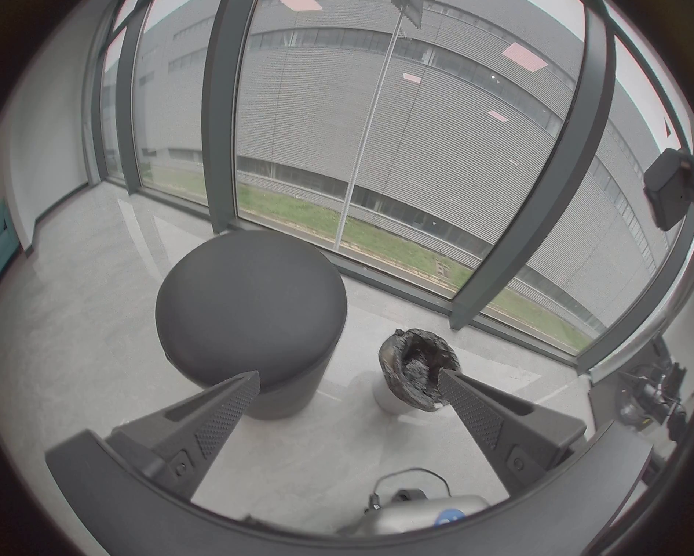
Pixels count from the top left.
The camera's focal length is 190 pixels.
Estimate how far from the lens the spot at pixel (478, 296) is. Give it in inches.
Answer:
29.4 in
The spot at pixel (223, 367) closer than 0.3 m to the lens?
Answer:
Yes
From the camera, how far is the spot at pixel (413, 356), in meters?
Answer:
0.534 m
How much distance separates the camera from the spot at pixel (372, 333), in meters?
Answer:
0.761 m
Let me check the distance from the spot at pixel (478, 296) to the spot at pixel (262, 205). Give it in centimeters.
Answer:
119.2 cm
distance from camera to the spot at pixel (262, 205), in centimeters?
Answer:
97.5 cm
